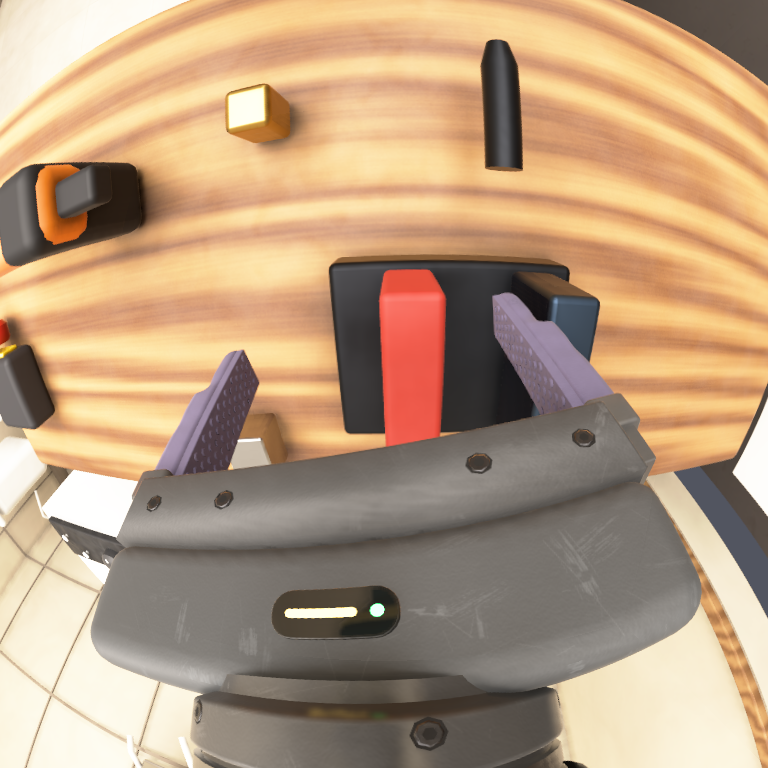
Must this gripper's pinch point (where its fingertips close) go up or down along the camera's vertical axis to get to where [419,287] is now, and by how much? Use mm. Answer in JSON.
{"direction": "up", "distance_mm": 26}

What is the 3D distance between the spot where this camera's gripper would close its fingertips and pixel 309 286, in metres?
0.12

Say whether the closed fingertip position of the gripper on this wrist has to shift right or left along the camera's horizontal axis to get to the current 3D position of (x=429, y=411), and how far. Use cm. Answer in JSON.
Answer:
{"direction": "right", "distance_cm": 3.0}

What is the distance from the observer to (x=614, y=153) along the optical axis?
0.19 metres

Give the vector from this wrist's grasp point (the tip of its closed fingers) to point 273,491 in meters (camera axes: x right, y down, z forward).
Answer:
(-0.014, 0.040, -0.088)

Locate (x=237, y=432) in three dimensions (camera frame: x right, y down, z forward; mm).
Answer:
(-58, 19, 131)

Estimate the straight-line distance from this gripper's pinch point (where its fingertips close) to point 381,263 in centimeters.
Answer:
7.9

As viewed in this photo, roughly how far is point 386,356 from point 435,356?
0.90 inches

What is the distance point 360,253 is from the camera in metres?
0.24

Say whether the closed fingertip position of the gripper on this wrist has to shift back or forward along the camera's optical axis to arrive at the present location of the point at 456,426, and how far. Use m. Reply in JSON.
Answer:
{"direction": "forward", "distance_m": 0.109}

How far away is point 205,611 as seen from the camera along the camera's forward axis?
0.04 metres

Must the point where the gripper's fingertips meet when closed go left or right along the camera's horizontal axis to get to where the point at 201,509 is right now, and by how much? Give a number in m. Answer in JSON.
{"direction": "left", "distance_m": 0.031}

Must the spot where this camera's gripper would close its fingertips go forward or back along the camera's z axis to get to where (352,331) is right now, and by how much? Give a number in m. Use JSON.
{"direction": "forward", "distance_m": 0.076}

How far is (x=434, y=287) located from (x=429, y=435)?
7.7 centimetres

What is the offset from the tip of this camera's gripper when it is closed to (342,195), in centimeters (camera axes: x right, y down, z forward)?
(-2.1, -11.0, 6.5)

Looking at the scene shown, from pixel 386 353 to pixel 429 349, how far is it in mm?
20

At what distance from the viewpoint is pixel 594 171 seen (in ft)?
0.64

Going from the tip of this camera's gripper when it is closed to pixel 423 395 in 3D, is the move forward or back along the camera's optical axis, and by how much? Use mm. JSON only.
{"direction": "forward", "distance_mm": 22}

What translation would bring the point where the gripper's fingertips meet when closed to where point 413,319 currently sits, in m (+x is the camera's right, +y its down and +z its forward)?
(0.020, -0.010, 0.004)

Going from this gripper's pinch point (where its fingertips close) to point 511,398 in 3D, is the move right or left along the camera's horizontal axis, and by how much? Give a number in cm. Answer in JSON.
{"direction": "right", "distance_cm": 8.8}
